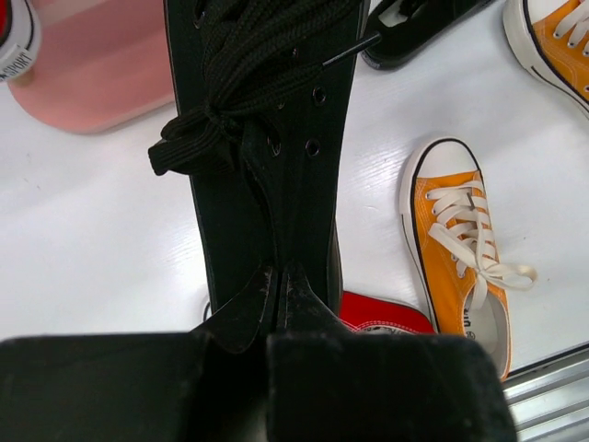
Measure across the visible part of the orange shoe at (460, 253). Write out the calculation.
Real span: about 21.1 cm
Edges: (410, 159), (510, 346)
Apparent span = sqrt((510 - 410)^2 + (346 - 159)^2) = 212 px
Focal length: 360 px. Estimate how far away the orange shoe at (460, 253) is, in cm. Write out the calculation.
Distance = focal length * real span / apparent span = 360 * 21.1 / 212 = 35.8 cm
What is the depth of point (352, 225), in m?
0.415
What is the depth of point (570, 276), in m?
0.400
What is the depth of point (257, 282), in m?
0.113
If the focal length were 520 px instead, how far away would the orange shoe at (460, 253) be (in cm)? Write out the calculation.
Distance = focal length * real span / apparent span = 520 * 21.1 / 212 = 51.8 cm
